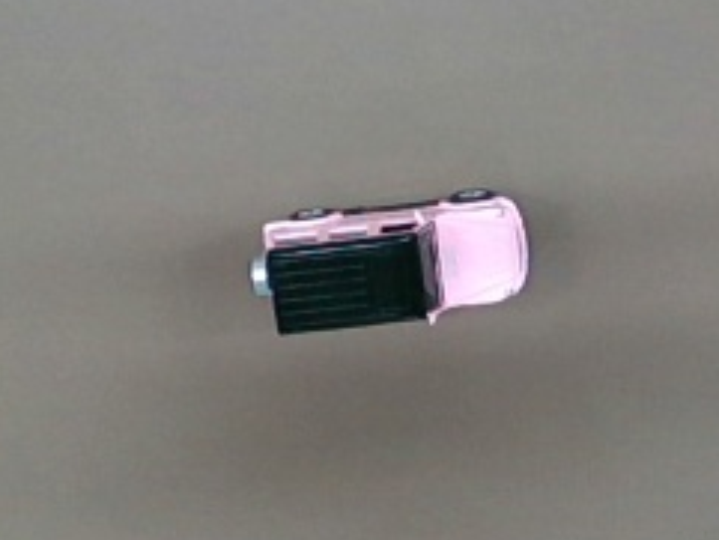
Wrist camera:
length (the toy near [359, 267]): 131 mm
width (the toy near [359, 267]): 56 mm
